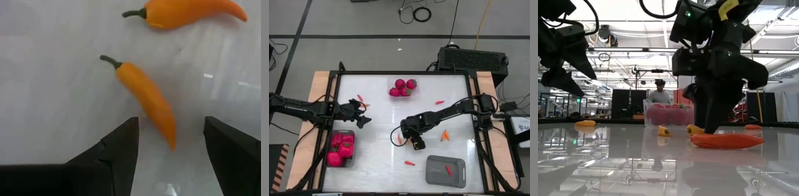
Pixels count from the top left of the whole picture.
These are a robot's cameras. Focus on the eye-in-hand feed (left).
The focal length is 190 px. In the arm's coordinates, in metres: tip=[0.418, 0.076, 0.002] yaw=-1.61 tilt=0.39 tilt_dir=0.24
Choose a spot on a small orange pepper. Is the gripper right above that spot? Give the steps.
Small orange pepper: at (148, 99)
Going straight down, the gripper lands at: (172, 125)
Gap right in the image: about -0.013 m
Gap up in the image: about 0.015 m
Image right, in the arm's axes = (cos(yaw), sin(yaw)) = (cos(-1.61), sin(-1.61)) = (-0.039, -0.999)
Image up, in the arm's axes = (-sin(yaw), cos(yaw)) = (0.999, -0.039)
Move = gap right * image right + gap up * image up = -0.013 * (-0.039, -0.999) + 0.015 * (0.999, -0.039) = (0.015, 0.012) m
Goal = tip + move = (0.418, 0.076) + (0.015, 0.012) = (0.433, 0.088) m
Distance to move = sqrt(0.015^2 + 0.012^2) = 0.019 m
Lined up (within 0.02 m)? 0.019 < 0.02, so yes
